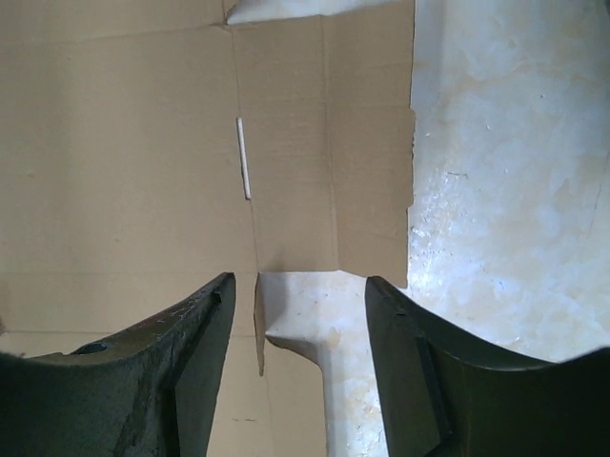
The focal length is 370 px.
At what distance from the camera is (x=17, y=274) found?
332 mm

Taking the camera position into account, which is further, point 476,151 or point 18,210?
point 18,210

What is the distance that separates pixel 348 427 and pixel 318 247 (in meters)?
0.18

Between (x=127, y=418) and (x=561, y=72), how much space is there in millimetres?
288

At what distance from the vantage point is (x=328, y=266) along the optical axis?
0.968 feet

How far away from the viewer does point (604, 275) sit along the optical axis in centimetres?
27.2

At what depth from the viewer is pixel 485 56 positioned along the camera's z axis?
0.23 metres

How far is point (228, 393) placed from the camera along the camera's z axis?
0.35 metres

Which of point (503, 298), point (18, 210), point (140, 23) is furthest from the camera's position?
point (18, 210)

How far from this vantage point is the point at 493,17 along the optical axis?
22.7 cm

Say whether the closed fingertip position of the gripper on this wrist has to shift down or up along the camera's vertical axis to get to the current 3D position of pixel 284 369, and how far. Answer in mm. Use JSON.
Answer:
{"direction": "down", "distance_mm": 104}

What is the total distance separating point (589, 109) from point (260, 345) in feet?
0.98

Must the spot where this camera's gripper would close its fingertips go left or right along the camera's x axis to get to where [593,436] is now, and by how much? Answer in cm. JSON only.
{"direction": "right", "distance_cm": 3.3}

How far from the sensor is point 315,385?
1.101 feet

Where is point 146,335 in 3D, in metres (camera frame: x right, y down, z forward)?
(-0.035, 0.023, 0.082)

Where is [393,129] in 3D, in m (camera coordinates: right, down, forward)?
(0.060, -0.070, 0.255)

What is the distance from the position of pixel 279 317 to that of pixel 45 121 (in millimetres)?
239

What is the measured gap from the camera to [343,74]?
0.812 feet

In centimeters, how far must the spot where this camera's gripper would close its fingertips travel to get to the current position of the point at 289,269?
15.1

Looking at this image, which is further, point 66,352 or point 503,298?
point 66,352

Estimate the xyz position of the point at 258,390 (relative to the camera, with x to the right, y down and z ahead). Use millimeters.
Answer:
(-43, 148, 345)

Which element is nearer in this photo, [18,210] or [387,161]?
[387,161]

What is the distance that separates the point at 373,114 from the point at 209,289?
182 millimetres

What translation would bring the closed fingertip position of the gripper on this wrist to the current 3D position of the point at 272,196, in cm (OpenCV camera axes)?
(-2.1, -4.6, 13.2)

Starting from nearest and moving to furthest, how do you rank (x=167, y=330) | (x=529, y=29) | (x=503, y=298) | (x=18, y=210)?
(x=167, y=330), (x=529, y=29), (x=503, y=298), (x=18, y=210)

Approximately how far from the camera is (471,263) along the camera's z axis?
28.1cm

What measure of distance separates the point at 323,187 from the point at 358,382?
178 millimetres
